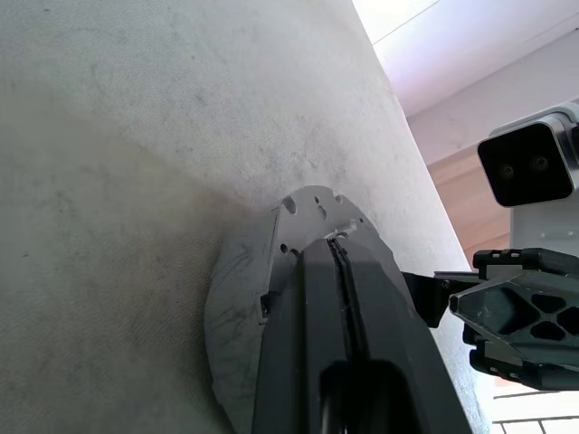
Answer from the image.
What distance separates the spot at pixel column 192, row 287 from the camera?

Approximately 10.7 cm.

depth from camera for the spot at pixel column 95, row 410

Its depth is about 7.6 cm.

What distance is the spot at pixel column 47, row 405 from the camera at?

Around 7.0 cm.

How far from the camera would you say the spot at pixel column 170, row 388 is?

Close to 9.0 cm.

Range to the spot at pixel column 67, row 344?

About 7.6 cm.

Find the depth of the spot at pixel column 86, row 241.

Roughly 8.8 cm from the viewpoint.

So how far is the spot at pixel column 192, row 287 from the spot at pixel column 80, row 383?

approx 3.8 cm

